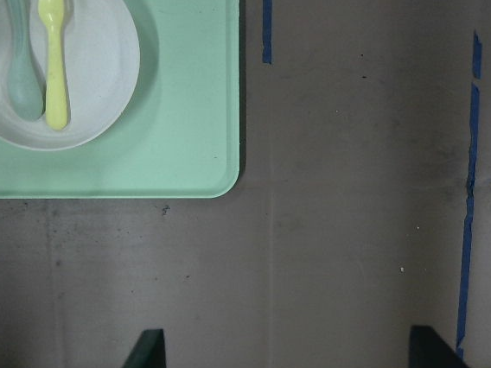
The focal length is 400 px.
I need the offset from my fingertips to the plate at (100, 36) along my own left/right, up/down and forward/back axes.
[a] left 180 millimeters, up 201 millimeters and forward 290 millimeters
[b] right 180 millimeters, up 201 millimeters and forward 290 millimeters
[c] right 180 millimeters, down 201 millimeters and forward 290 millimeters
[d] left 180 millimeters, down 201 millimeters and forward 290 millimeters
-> a
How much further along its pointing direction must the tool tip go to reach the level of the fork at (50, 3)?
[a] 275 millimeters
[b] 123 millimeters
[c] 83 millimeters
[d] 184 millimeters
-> a
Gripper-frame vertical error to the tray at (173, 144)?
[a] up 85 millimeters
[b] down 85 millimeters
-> a
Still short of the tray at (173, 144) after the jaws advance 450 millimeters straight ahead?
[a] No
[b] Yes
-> a
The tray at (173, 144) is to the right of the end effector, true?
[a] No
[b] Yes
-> a
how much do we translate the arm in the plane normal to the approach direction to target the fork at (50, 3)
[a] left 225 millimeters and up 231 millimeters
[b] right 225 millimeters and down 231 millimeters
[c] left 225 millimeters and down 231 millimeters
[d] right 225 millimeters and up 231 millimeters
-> a
